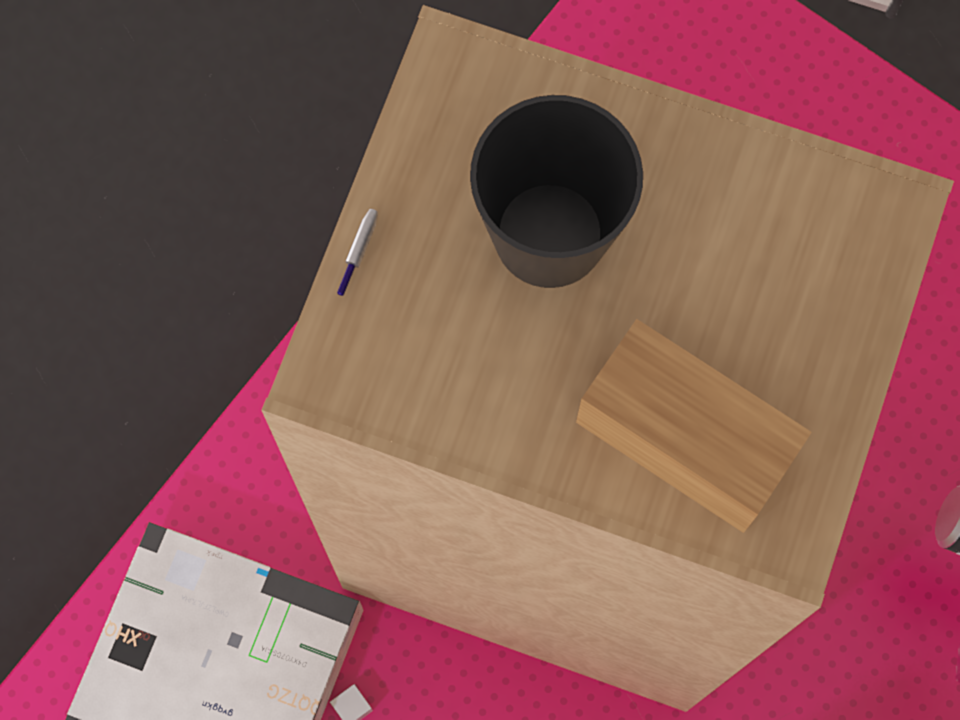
distance the plug at pixel (358, 248) to the block at pixel (691, 425): 20.4 cm
true distance the cup at pixel (555, 186) to pixel (584, 494): 16.8 cm
more distant of the cup at pixel (555, 186) / pixel (119, 385): pixel (119, 385)
depth to the block at pixel (691, 425): 95.4 cm
farthest of pixel (397, 322) and pixel (188, 325): pixel (188, 325)
depth to pixel (215, 581): 157.4 cm
straight-line distance pixel (759, 556) to pixel (119, 385): 149.6 cm
